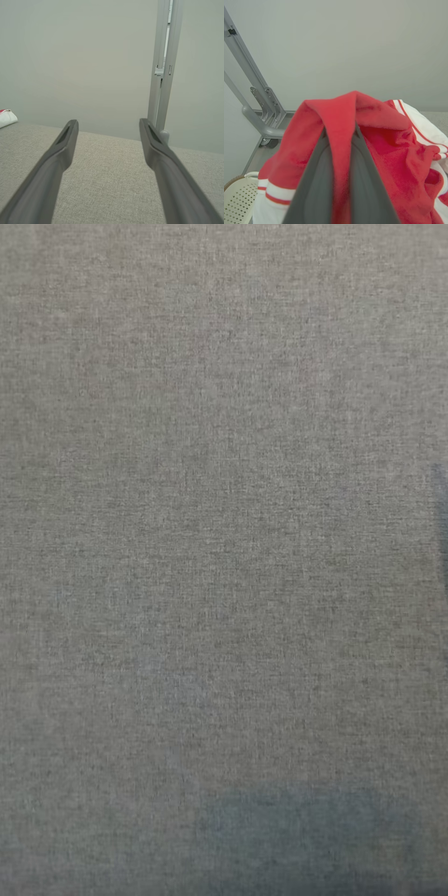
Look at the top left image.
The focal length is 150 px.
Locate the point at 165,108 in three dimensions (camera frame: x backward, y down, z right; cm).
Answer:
(-62.0, -1.4, 21.1)

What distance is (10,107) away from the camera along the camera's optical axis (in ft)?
2.681

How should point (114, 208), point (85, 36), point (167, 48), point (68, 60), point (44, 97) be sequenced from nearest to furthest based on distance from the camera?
point (114, 208), point (167, 48), point (85, 36), point (68, 60), point (44, 97)

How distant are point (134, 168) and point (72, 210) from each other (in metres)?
0.121

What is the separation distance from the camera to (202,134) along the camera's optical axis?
620mm

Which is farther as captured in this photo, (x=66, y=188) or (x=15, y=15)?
(x=15, y=15)

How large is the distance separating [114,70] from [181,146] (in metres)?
0.427

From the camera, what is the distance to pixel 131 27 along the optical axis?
1.748 ft

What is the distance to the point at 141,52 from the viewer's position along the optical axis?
0.555 m

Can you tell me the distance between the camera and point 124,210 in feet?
0.637

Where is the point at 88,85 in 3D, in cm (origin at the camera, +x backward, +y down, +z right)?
(-65.5, -11.3, -10.2)

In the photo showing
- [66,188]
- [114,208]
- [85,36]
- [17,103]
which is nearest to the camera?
[114,208]

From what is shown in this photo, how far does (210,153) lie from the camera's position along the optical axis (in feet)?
1.130

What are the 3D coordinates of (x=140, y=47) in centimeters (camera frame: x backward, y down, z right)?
(-55.0, -23.1, 10.1)

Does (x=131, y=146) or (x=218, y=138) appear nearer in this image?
(x=131, y=146)

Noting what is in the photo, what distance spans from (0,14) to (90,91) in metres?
0.526

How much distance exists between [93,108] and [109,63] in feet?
0.698

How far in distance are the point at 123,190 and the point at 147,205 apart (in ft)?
0.124

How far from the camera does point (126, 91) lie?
2.045ft

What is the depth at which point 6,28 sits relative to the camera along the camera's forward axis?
647mm

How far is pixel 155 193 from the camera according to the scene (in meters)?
0.219

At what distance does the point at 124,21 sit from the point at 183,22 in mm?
190

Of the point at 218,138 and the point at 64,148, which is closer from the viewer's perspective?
the point at 64,148
